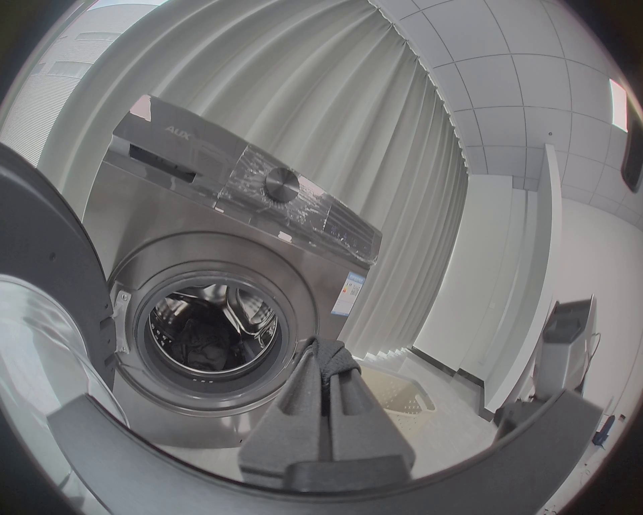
### Quick check: how far is the spot at pixel [460, 210] from the spot at pixel [183, 196] (mm)? No need to be exact.
roughly 2838 mm

### Which lies at the greater depth: the spot at pixel [445, 262] or the spot at pixel [406, 321]?
the spot at pixel [445, 262]

### At what distance from the camera does the spot at pixel [289, 121] appear (mm)? No need to be exact.
roughly 653 mm

### Say the depth of the spot at pixel [183, 196]. [mm] No need to be exact.
roughly 204 mm

